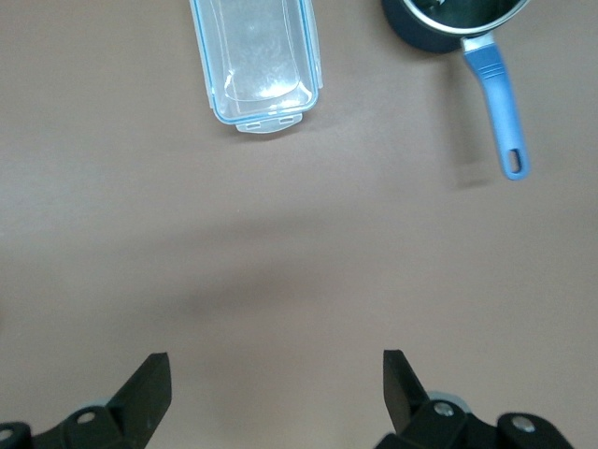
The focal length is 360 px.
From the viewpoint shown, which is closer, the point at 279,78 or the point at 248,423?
the point at 279,78

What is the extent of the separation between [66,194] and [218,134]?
242 mm

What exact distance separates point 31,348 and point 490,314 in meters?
0.711

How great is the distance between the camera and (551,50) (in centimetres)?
48.1

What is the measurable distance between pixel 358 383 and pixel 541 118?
467 millimetres

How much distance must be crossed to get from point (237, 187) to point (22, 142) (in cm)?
31.8

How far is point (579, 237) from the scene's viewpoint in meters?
0.518

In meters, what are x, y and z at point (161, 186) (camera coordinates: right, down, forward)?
(-0.202, -0.057, 0.521)

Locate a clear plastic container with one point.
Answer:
(257, 61)

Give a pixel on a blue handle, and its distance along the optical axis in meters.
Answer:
(493, 89), 0.408 meters

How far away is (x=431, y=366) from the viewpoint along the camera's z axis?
0.552 meters

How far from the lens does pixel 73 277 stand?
545 millimetres

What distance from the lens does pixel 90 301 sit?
0.550m

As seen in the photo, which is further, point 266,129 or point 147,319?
point 147,319

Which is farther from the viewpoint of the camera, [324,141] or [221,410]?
[221,410]

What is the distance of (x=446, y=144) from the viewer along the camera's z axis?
1.651 feet

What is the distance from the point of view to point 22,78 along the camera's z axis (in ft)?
1.650

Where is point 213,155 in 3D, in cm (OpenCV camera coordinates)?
(-12.5, -10.0, 51.3)

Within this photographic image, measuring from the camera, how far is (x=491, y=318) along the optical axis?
0.539m
